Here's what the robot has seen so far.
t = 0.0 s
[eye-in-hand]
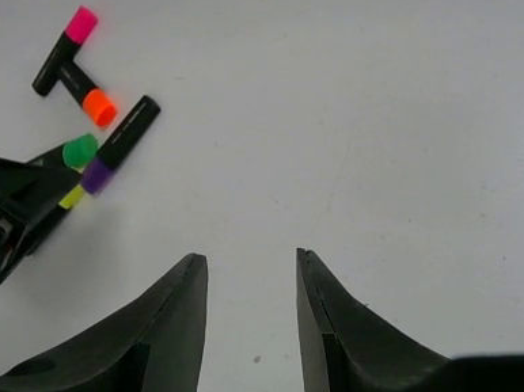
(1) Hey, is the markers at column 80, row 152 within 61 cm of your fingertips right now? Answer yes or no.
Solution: Yes.
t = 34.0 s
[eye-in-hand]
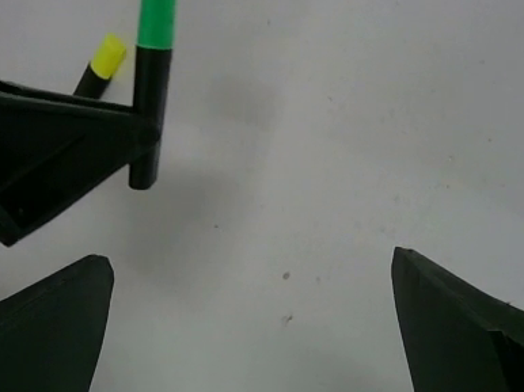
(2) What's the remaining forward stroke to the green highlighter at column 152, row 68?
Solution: 12.9 cm.
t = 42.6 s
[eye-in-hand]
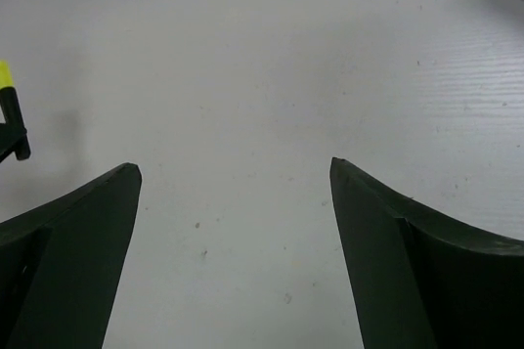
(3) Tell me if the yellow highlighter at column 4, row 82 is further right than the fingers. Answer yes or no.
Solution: No.
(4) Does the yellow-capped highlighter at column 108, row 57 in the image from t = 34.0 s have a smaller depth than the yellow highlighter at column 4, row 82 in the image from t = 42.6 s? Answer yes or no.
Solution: No.
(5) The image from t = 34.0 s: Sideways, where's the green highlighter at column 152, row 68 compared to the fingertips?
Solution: 5.0 cm left.
